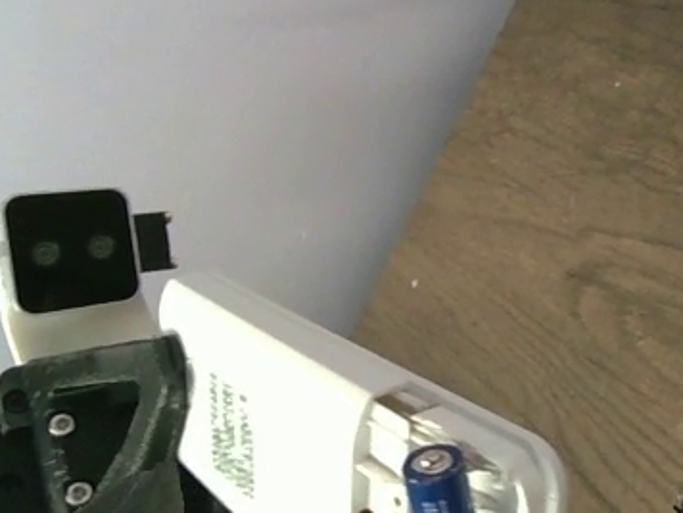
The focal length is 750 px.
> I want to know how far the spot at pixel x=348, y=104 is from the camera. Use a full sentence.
The distance between the lens and the spot at pixel x=348, y=104 is 26.8 inches.
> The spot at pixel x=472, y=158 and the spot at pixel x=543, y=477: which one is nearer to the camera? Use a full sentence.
Comparing how far the spot at pixel x=472, y=158 and the spot at pixel x=543, y=477 are from the camera, the nearer is the spot at pixel x=543, y=477.
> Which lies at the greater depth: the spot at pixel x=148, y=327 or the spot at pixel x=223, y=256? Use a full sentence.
For the spot at pixel x=148, y=327 versus the spot at pixel x=223, y=256, the deeper object is the spot at pixel x=223, y=256.
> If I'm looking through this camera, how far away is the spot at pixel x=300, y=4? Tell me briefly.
The spot at pixel x=300, y=4 sits 24.8 inches from the camera.
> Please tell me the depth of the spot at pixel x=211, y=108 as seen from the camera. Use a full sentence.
The range from the camera to the spot at pixel x=211, y=108 is 25.1 inches.
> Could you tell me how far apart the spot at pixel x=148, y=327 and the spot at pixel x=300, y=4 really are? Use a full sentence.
Between the spot at pixel x=148, y=327 and the spot at pixel x=300, y=4, the distance is 16.4 inches.
